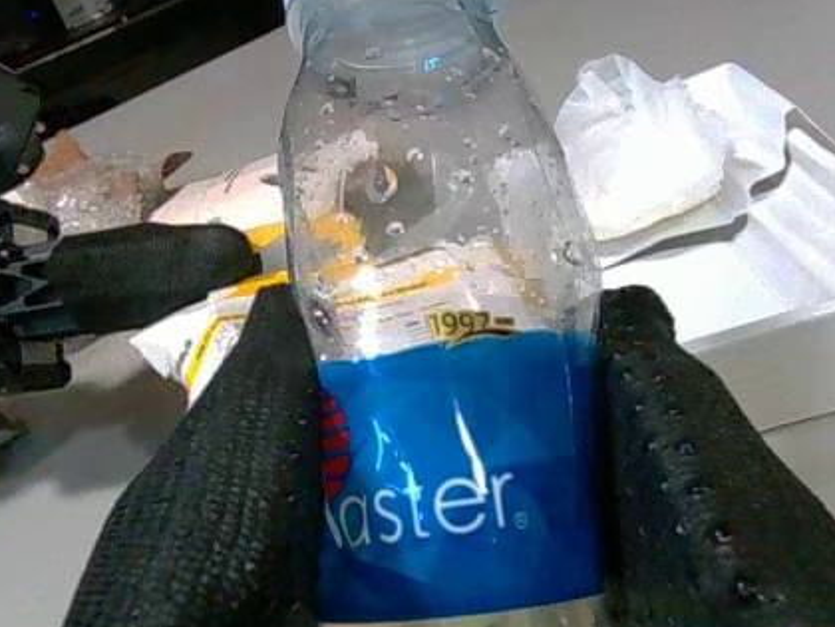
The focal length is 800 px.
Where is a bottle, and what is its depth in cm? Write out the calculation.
Position in the image: (440, 243)
Opposite edges: (306, 314), (584, 300)
Size in pixels = sqrt((584 - 306)^2 + (314 - 300)^2) = 278 px
Real size: about 2.9 cm
Depth = focal length * real size / size in pixels = 800 * 2.9 / 278 = 8.3 cm
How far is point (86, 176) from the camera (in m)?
0.407
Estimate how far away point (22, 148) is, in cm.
25.8
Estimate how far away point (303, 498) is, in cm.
6.8
